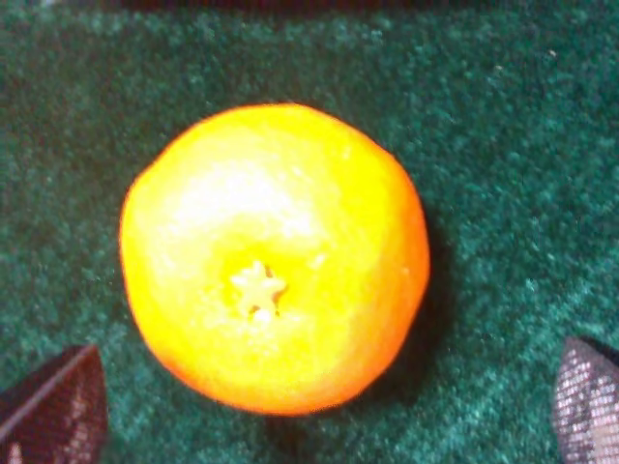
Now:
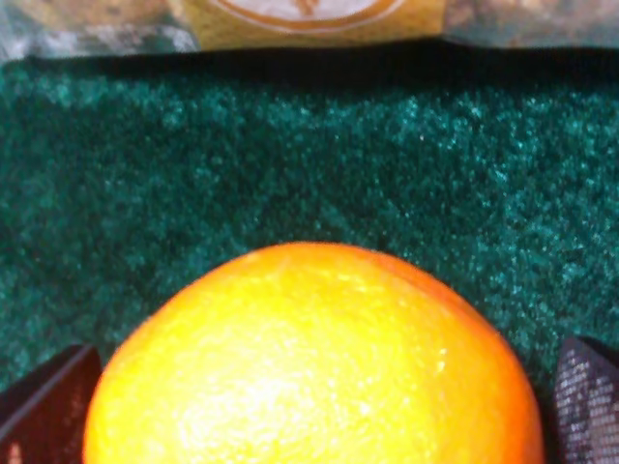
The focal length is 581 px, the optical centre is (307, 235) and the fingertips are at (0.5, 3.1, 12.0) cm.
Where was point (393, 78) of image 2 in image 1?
[329, 1]
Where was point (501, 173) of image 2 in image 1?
[407, 70]
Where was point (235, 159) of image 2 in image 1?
[220, 68]
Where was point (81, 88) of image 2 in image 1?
[109, 19]
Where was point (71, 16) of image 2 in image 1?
out of view
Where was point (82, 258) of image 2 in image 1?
[110, 148]
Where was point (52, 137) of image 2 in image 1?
[88, 57]
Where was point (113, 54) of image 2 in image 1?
out of view
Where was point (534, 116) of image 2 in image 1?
[427, 27]
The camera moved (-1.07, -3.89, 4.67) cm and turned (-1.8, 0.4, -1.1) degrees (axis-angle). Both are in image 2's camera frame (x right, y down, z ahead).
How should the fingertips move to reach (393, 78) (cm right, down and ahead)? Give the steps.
Same point in image 1: (329, 1)
Lens distortion: small
Corrected for the turn = (329, 1) rotated by (1.8, -0.4, 1.1) degrees = (330, -20)
Parallax in y = -20 - 78 = -98 px
Pixels from centre = -20 - 235 = -255 px
Depth = (focal length × move down - pixels from centre × move ahead) / parallax = (581 × (-3.89) - (-255) × 4.67) / (-98) = (-2260.09 - (-1190.85)) / (-98) = -1069.24 / (-98) = 10.9 cm
Right of the camera = (x - centre x) × depth / focal length = (393 - 307) × 10.9 / 581 = 1.6 cm
Down from the camera = (y - centre y) × depth / focal length = (78 - 235) × 10.9 / 581 = -2.9 cm
Offset = (right, down, depth) - fingertips = (1.6, -2.9, 10.9) - (0.5, 3.1, 12.0) = (1.1, -6.0, -1.1) cm
Is that point where the fingertips would close? no
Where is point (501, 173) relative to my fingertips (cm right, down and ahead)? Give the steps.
Same point in image 1: (407, 70)
Lens distortion: small
Corrected for the turn = (407, 70) rotated by (1.8, -0.4, 1.1) degrees = (407, 52)
Parallax in y = 52 - 173 = -121 px
Pixels from centre = 52 - 235 = -183 px
Depth = (focal length × move down - pixels from centre × move ahead) / parallax = (581 × (-3.89) - (-183) × 4.67) / (-121) = (-2260.09 - (-854.61)) / (-121) = -1405.48 / (-121) = 11.6 cm
Right of the camera = (x - centre x) × depth / focal length = (501 - 307) × 11.6 / 581 = 3.9 cm
Down from the camera = (y - centre y) × depth / focal length = (173 - 235) × 11.6 / 581 = -1.2 cm
Offset = (right, down, depth) - fingertips = (3.9, -1.2, 11.6) - (0.5, 3.1, 12.0) = (3.4, -4.3, -0.4) cm
Is that point where the fingertips would close? no
